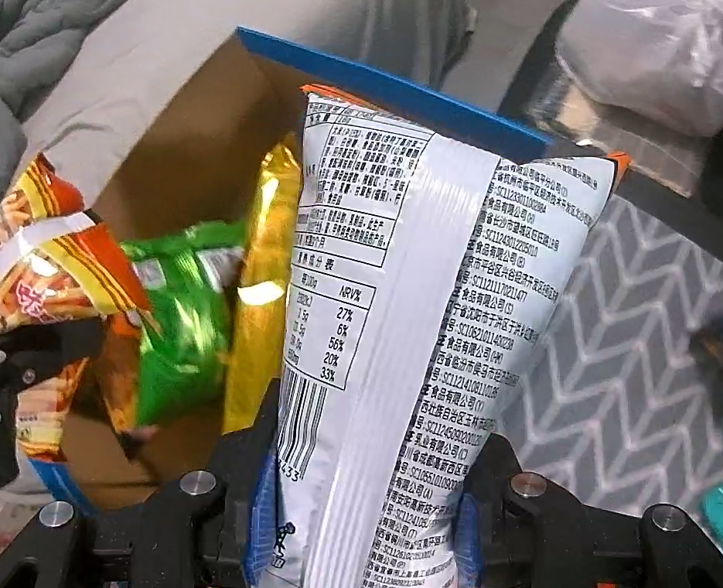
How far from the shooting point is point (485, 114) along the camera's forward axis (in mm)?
204

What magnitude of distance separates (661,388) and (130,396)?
0.329 m

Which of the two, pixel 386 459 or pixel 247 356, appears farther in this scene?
pixel 247 356

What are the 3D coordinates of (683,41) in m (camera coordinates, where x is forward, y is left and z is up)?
(0.377, -0.351, 0.270)

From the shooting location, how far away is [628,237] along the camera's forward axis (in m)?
0.276

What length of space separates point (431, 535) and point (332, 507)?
0.066ft

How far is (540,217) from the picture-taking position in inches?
3.05

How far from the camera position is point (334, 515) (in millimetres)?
85

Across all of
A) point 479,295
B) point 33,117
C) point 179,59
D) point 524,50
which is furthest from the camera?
point 524,50

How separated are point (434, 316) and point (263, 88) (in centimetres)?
29.6

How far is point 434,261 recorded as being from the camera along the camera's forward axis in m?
0.079

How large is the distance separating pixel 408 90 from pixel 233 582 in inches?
8.66

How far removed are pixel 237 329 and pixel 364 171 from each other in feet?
0.612

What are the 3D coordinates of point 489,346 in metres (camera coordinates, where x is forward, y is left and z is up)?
(0.079, -0.022, -0.009)

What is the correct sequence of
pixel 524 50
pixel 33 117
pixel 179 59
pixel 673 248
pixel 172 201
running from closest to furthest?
1. pixel 673 248
2. pixel 172 201
3. pixel 179 59
4. pixel 33 117
5. pixel 524 50

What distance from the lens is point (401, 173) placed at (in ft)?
0.266

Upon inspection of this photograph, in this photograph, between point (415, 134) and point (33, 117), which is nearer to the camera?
point (415, 134)

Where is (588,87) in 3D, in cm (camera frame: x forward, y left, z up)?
(47.9, -26.7, 24.0)

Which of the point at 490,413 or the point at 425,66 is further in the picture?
the point at 425,66

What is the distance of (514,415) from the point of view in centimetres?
26.7

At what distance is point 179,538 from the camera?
6.3 cm

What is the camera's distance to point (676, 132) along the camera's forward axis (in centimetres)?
46.0

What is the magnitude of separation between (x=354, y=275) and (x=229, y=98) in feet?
0.886
